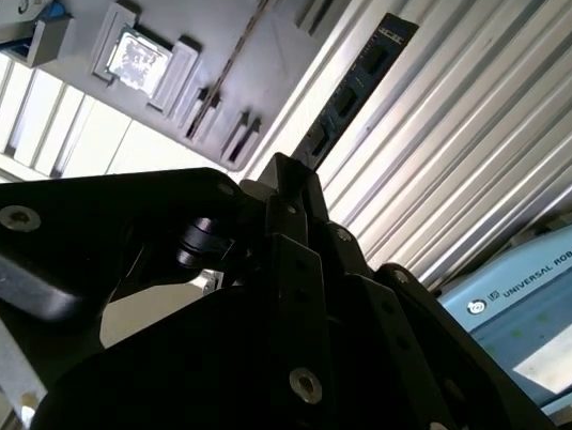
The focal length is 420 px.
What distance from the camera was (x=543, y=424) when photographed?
85mm

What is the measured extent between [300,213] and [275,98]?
0.216 metres

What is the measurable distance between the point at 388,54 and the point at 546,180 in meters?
0.300

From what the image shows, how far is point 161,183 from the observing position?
98 mm

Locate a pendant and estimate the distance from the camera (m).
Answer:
(549, 318), 0.400 m

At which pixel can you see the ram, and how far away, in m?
(356, 83), 0.143 m

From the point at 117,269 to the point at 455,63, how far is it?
309 mm

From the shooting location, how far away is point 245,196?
0.376 feet

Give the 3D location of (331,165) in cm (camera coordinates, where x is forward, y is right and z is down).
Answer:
(35.2, 3.8, -4.1)

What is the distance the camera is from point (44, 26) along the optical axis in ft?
0.820

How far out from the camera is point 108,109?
0.321 m

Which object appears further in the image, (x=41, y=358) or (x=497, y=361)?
(x=497, y=361)

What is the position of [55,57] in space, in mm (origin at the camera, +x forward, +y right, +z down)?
(290, -165, -113)

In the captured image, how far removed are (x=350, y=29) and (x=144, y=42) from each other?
144mm

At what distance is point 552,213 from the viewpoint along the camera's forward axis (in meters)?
0.383

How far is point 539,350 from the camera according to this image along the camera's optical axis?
42.4 centimetres

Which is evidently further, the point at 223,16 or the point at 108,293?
the point at 223,16

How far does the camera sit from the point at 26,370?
0.062m

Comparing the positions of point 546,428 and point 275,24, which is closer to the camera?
point 546,428
